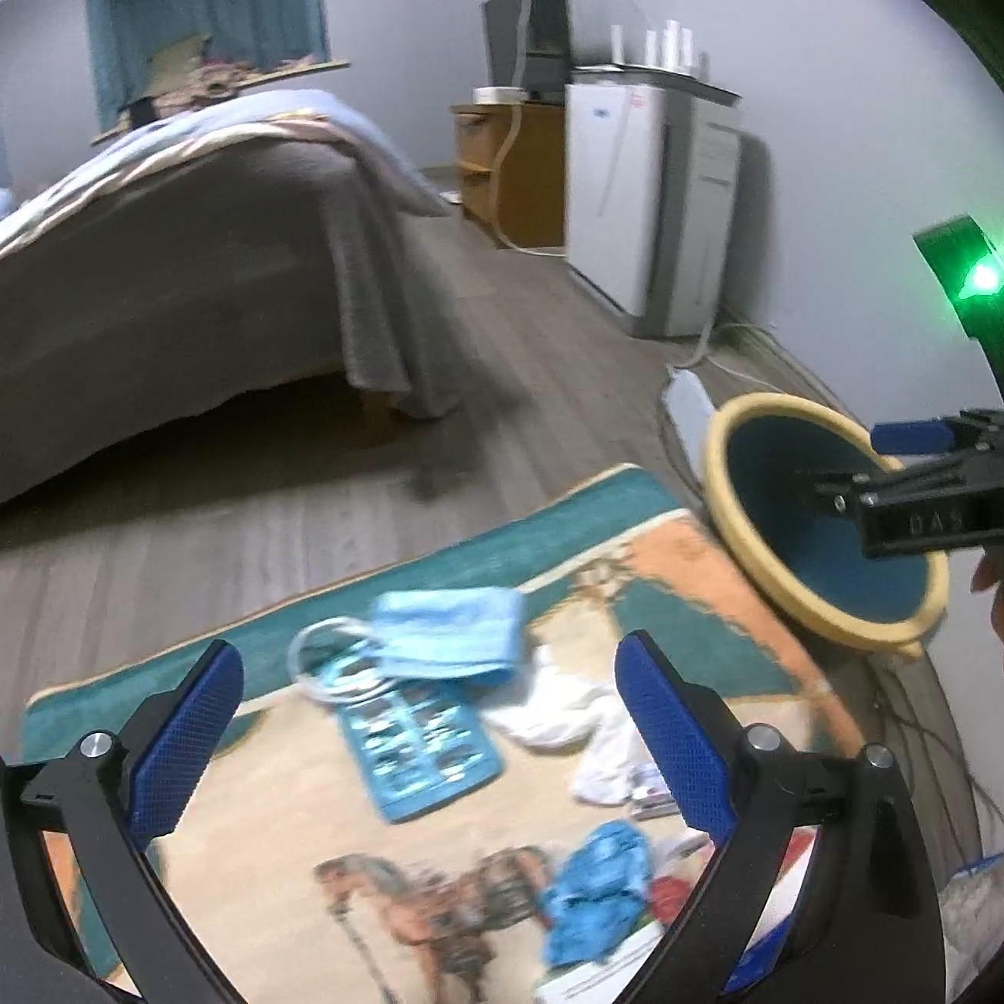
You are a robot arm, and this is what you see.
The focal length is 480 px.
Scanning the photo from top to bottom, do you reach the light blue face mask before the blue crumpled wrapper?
yes
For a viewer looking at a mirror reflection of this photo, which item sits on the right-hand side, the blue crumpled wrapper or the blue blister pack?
the blue blister pack
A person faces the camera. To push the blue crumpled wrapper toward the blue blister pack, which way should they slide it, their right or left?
right
